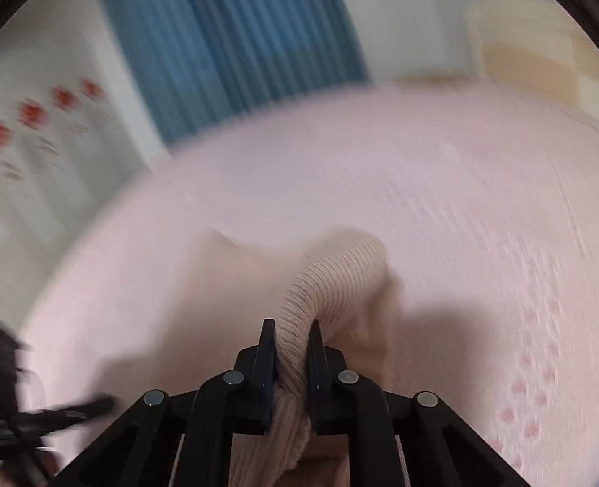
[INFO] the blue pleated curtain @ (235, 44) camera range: 160.9 centimetres
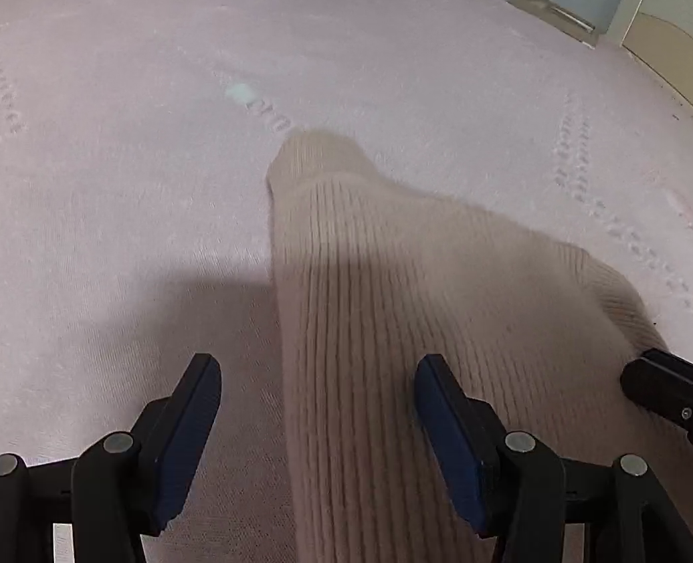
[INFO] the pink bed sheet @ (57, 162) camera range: 23.8 centimetres
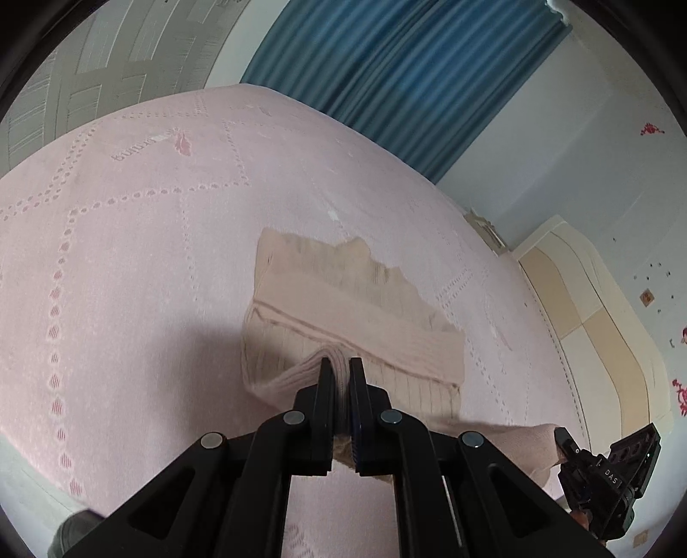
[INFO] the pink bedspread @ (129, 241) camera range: 26.4 centimetres
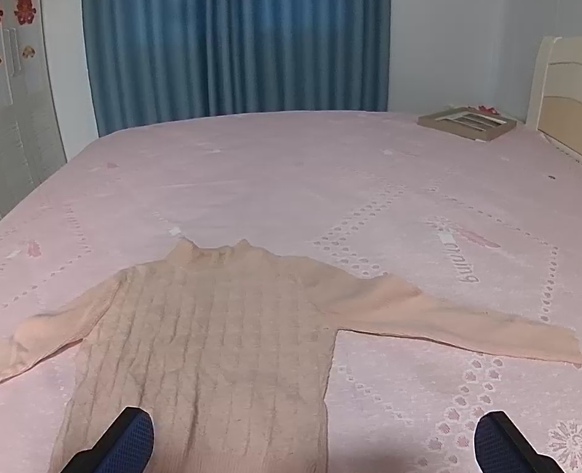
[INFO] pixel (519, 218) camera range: 84.0 centimetres
